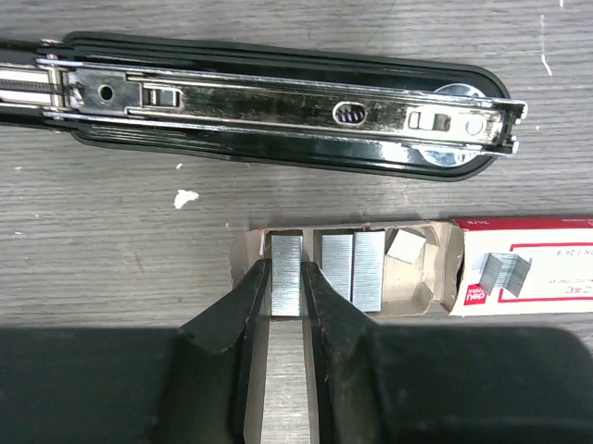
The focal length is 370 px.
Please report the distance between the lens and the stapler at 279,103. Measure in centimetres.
10.6 centimetres

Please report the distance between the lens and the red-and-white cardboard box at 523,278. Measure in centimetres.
14.3 centimetres

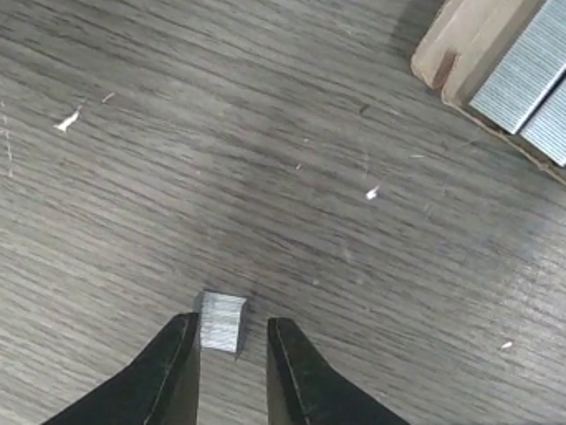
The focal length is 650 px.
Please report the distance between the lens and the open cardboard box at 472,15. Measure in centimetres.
14.6 centimetres

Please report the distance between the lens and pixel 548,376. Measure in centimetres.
16.0 centimetres

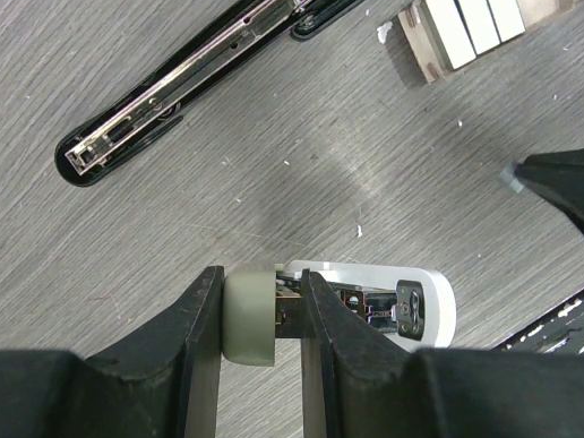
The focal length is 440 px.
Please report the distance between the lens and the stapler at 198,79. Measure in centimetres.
21.3 centimetres

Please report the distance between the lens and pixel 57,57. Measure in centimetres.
22.8 centimetres

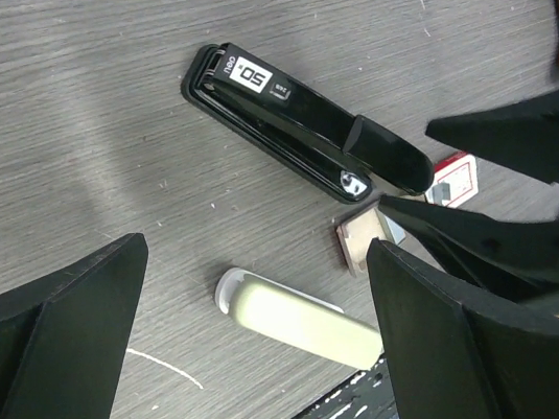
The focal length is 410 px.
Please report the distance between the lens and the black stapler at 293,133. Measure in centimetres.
23.1 centimetres

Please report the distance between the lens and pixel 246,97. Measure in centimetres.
21.3 centimetres

